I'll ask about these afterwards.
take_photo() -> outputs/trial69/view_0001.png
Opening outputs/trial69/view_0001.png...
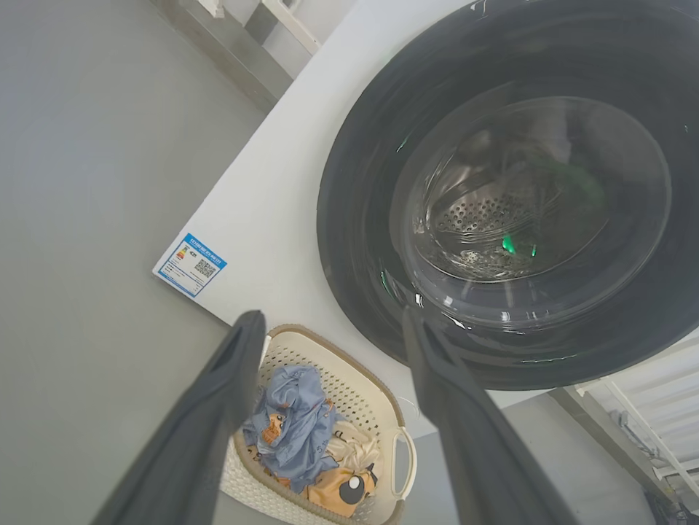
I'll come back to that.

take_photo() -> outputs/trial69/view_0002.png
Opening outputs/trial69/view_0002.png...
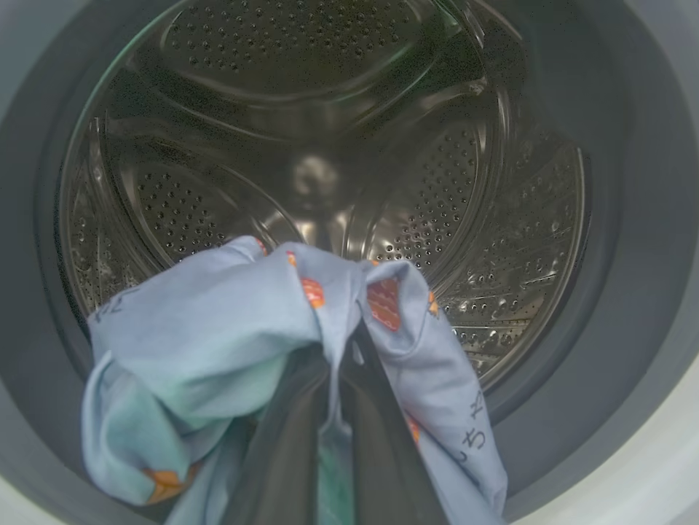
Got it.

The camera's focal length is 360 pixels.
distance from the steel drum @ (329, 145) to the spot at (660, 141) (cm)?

31.6 centimeters

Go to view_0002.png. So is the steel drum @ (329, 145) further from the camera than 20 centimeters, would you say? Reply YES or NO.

YES

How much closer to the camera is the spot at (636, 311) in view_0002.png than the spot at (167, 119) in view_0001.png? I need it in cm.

59.6 centimeters

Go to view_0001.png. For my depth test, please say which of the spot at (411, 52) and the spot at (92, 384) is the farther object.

the spot at (92, 384)

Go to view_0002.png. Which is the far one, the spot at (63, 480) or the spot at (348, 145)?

the spot at (348, 145)

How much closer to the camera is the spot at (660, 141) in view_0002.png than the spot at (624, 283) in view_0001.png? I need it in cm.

31.6 centimeters

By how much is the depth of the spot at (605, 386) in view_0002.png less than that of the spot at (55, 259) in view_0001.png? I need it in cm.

26.7 centimeters

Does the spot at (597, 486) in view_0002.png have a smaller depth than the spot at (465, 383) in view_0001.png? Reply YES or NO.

NO

